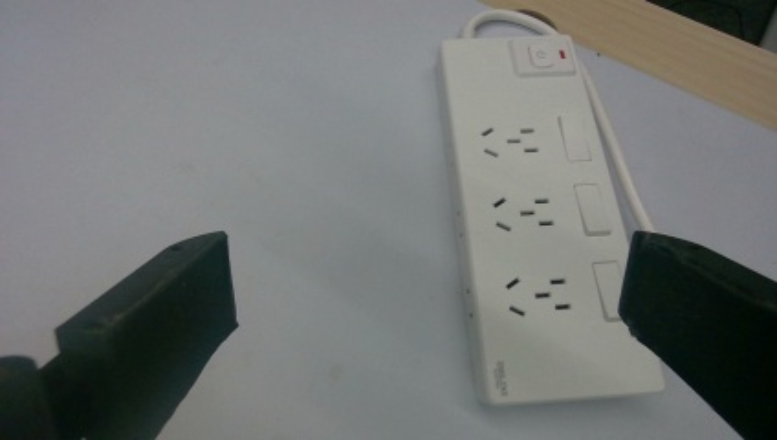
* **physical length of the power strip at (543, 244):** 20.7 centimeters
* **width (the power strip at (543, 244)):** 8.6 centimeters
* **the power strip at (543, 244) → the switch at (598, 226) length:** 3.1 centimeters
